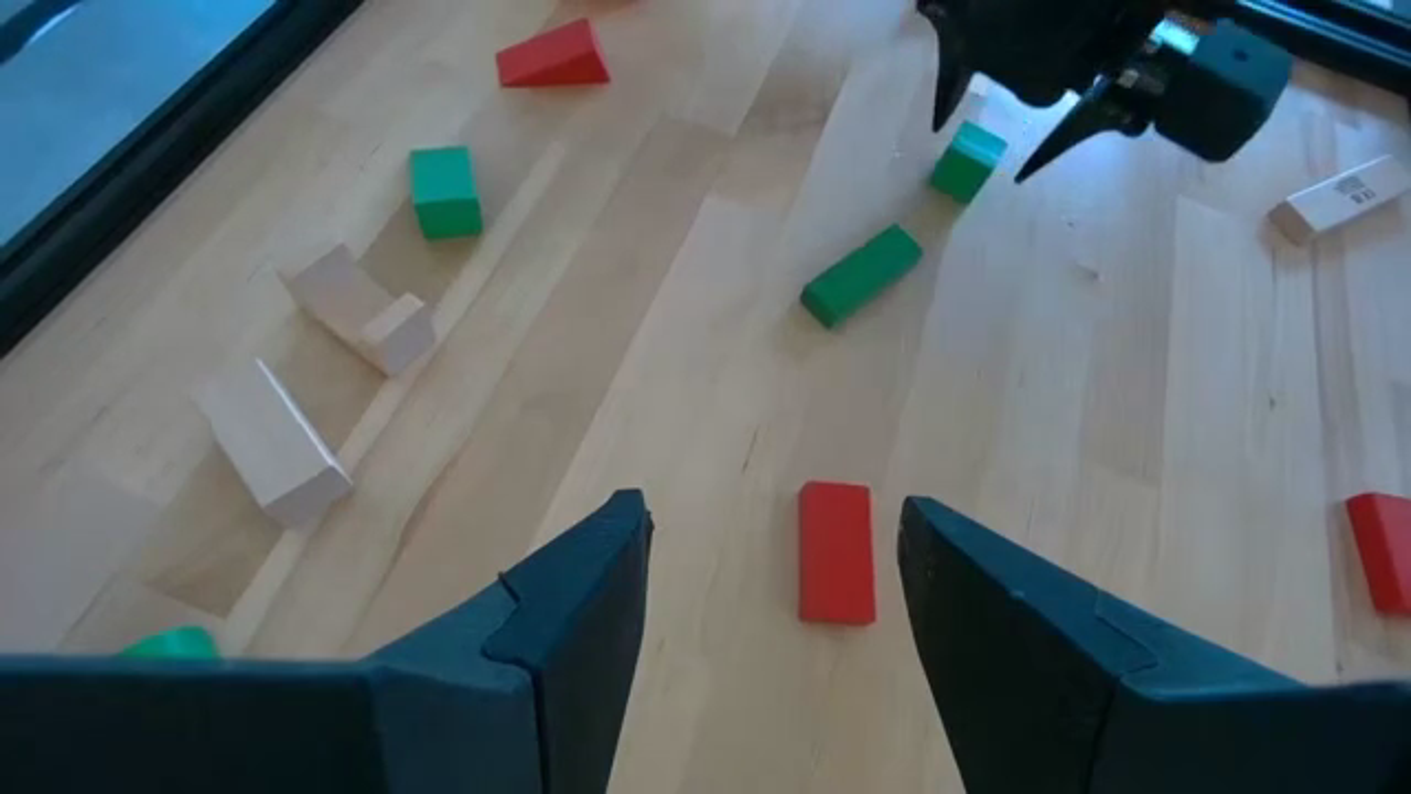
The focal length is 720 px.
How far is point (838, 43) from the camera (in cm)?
49.9
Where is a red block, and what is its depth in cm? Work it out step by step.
Pixel: (834, 506)
Opposite edges: (836, 484), (836, 623)
Apparent size = 623 - 484 = 139 px
Actual size ≈ 6.2 cm
Distance from the camera = focal length * actual size / apparent size = 720 * 6.2 / 139 = 32.1 cm
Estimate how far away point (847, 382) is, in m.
0.372
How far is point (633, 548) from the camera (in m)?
0.089
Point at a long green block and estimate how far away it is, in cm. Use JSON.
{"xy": [885, 261], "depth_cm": 39.7}
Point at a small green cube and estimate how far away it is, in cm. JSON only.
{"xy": [966, 164], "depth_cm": 42.5}
